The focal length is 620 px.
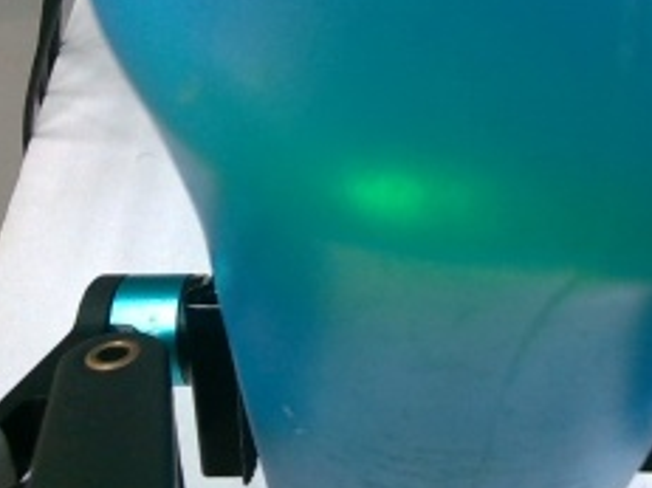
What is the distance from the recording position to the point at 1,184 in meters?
1.17

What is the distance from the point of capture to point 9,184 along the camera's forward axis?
117.1 cm

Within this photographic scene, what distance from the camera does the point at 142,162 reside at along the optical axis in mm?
315

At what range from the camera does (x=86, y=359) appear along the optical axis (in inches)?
2.73

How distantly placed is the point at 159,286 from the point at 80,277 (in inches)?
8.09

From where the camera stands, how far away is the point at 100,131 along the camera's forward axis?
0.33 metres

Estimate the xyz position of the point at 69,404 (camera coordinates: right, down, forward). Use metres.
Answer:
(-0.025, 0.016, 0.062)

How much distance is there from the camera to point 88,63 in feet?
1.18

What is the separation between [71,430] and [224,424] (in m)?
0.04

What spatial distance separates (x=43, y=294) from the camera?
0.27 m

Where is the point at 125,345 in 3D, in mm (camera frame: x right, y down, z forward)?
(-23, 12, 72)

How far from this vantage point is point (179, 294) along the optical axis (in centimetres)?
8.9

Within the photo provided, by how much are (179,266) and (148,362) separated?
0.22 metres

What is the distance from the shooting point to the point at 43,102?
1.116ft

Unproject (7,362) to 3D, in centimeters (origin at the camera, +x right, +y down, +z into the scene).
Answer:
(-12.9, 4.8, 25.6)

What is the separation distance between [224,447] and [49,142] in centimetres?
27.6

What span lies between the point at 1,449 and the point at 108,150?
270 mm
